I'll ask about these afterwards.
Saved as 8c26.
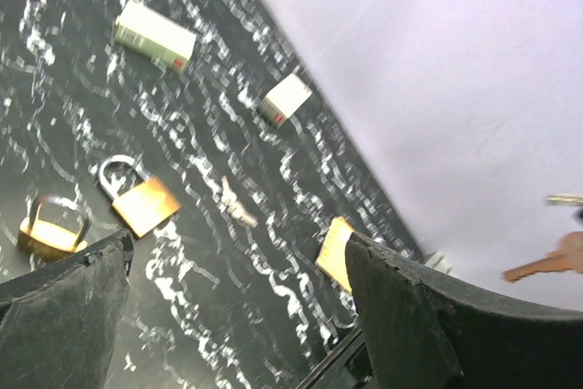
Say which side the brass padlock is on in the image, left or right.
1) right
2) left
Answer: 2
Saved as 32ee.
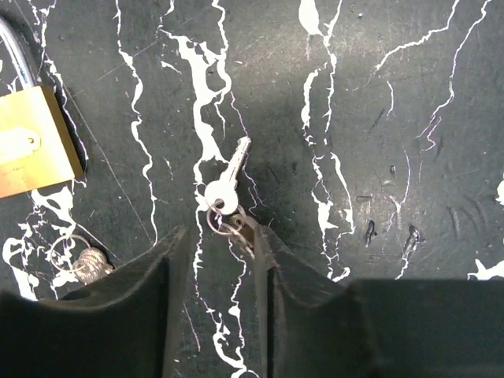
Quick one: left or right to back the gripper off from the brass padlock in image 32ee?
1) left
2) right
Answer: 2
